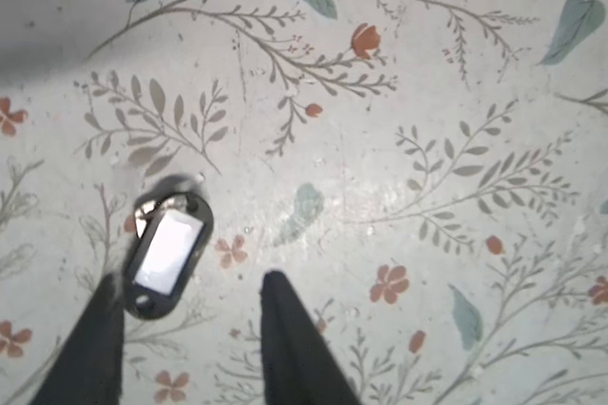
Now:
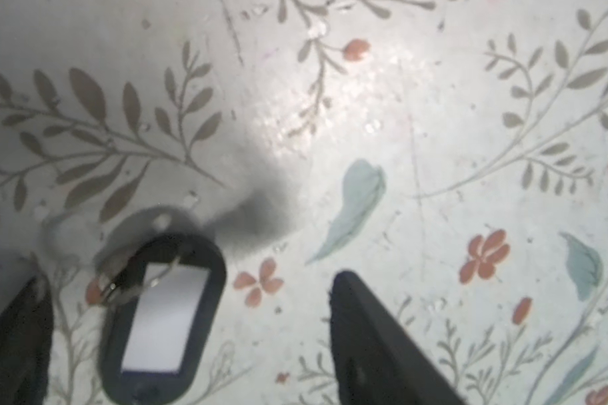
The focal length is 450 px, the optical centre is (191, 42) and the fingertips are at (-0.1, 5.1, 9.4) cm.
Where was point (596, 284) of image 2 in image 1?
[477, 339]
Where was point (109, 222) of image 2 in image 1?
[149, 177]
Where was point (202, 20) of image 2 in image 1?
[227, 70]
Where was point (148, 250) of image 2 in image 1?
[168, 200]
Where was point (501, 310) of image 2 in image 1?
[401, 335]
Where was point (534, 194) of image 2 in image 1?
[428, 246]
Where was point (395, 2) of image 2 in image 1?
[340, 87]
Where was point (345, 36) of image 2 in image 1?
[307, 100]
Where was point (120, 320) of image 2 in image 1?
[141, 244]
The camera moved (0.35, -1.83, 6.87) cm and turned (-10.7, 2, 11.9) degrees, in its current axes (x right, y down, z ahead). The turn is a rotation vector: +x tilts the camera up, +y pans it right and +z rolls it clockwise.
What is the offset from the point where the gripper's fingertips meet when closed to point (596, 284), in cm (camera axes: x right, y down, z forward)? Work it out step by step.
Same point in image 1: (477, 339)
Lens distortion: small
With the camera's turn undone = (477, 339) rotated by (10.7, -2, -11.9) degrees = (474, 172)
Disparity in x = 474 − 596 = -122 px
Pixels from centre = 474 − 191 = 283 px
Depth = (focal length × move right − pixels from centre × move ahead) ÷ disparity = (450 × 0.35 − 283 × 6.87) ÷ (-122) = (157.5 − 1944.21) ÷ (-122) = -1786.71 ÷ (-122) = 14.6 cm
Right of the camera ≈ 13.2 cm
Down from the camera ≈ 7.4 cm
Offset = (right, down, depth) − fingertips = (13.2, 7.4, 14.6) − (-0.1, 5.1, 9.4) = (13.3, 2.3, 5.2) cm
Between the fingers? no
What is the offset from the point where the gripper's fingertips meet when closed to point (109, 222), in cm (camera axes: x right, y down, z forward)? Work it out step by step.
Same point in image 1: (149, 177)
Lens distortion: small
With the camera's turn undone = (149, 177) rotated by (10.7, -2, -11.9) degrees = (154, 97)
Disparity in y = 97 − 222 = -125 px
Pixels from centre = 97 − 42 = 55 px
Depth = (focal length × move down − pixels from centre × move ahead) ÷ disparity = (450 × (-1.83) − 55 × 6.87) ÷ (-125) = (-823.5 − 377.85) ÷ (-125) = -1201.35 ÷ (-125) = 9.6 cm
Right of the camera ≈ -1.8 cm
Down from the camera ≈ 3.6 cm
Offset = (right, down, depth) − fingertips = (-1.8, 3.6, 9.6) − (-0.1, 5.1, 9.4) = (-1.7, -1.5, 0.2) cm
Between the fingers? maybe
